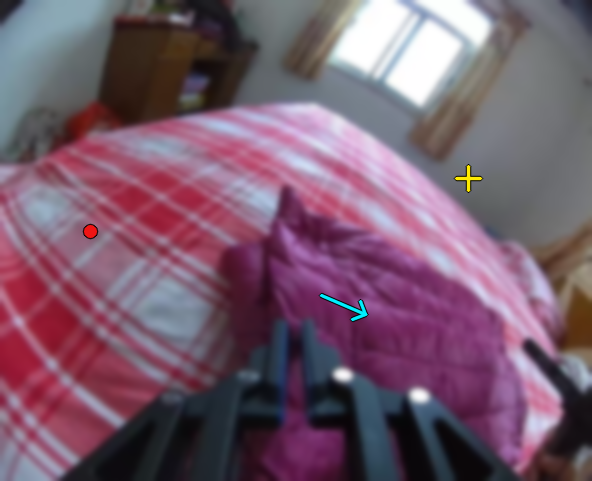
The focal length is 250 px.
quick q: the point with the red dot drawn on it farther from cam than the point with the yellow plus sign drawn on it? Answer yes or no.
No.

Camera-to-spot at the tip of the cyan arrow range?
The spot at the tip of the cyan arrow appears at a camera distance of 16.8 cm.

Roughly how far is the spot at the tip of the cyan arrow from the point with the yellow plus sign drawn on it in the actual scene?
The estimated distance from the point with the yellow plus sign drawn on it to the spot at the tip of the cyan arrow is 227.3 cm.

